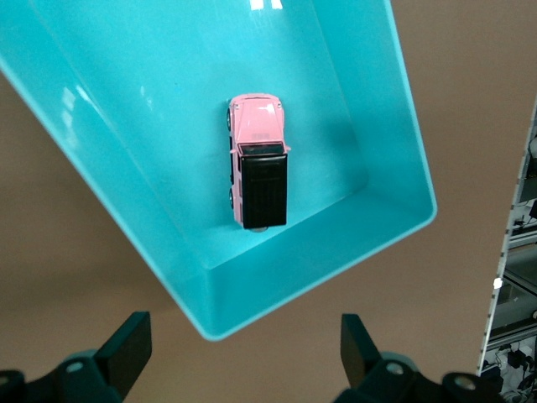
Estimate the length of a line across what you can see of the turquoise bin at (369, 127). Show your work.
Physical size ~ 26.4 cm
Opposite edges: (77, 170), (428, 170)
Apparent size = 428 - 77 = 351 px
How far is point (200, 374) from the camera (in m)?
0.407
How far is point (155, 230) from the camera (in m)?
0.279
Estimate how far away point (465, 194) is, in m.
0.424
